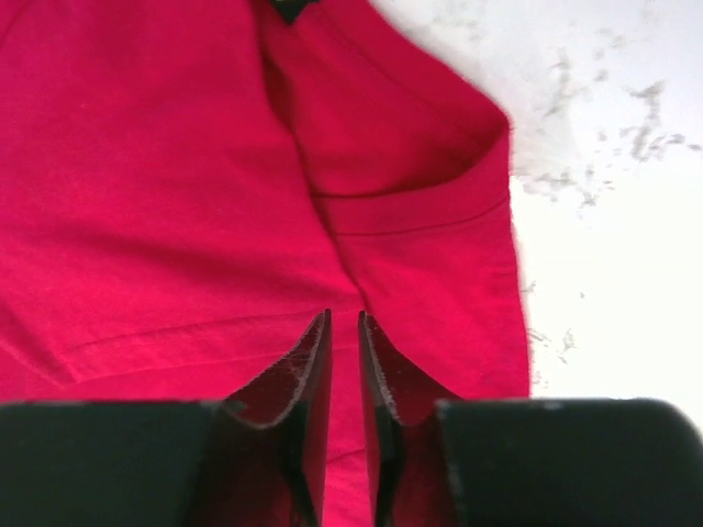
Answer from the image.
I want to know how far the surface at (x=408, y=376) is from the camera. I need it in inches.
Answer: Approx. 3.6 in.
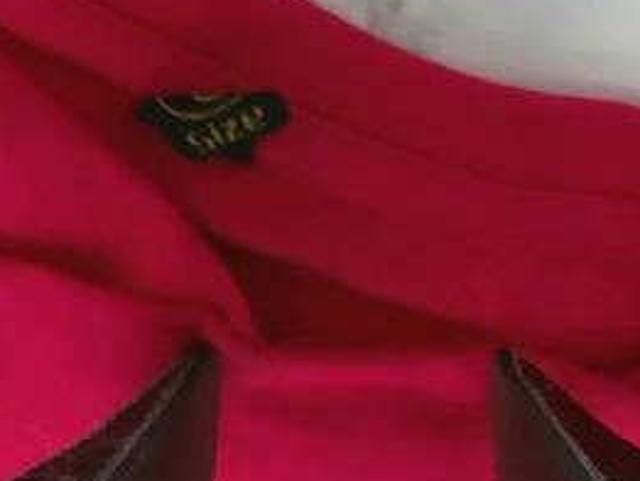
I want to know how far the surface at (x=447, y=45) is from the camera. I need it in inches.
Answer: Approx. 5.1 in.
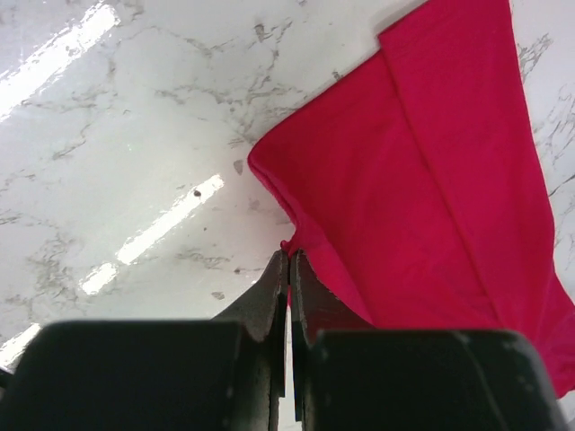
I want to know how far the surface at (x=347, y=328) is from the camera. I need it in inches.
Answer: Approx. 3.0 in.
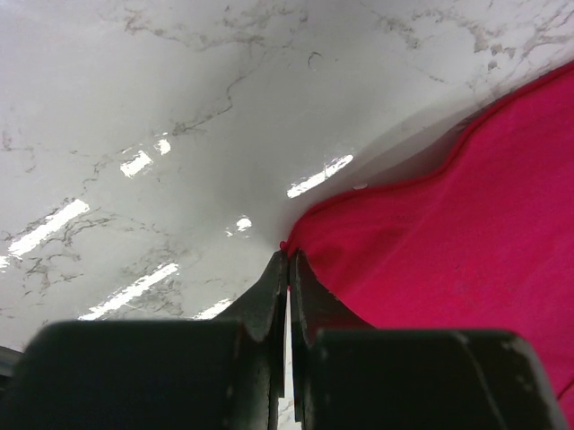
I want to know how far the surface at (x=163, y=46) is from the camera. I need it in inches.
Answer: Approx. 3.7 in.
